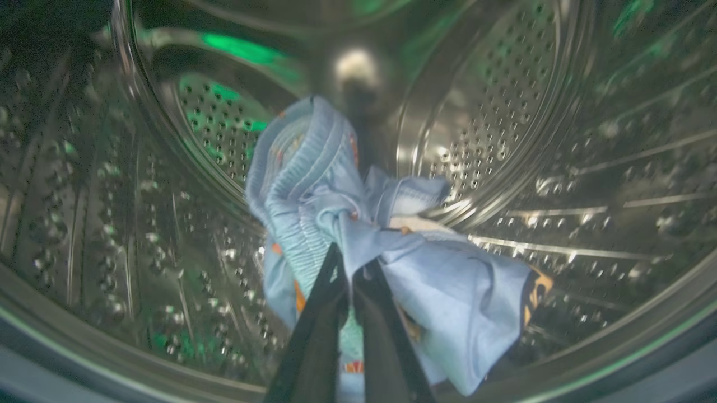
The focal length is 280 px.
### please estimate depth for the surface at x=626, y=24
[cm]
22.2

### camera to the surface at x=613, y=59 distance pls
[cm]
23.8

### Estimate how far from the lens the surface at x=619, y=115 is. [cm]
23.8

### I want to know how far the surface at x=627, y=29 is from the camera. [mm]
222

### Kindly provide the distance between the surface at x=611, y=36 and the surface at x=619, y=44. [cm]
1.0

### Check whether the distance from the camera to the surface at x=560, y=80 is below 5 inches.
No

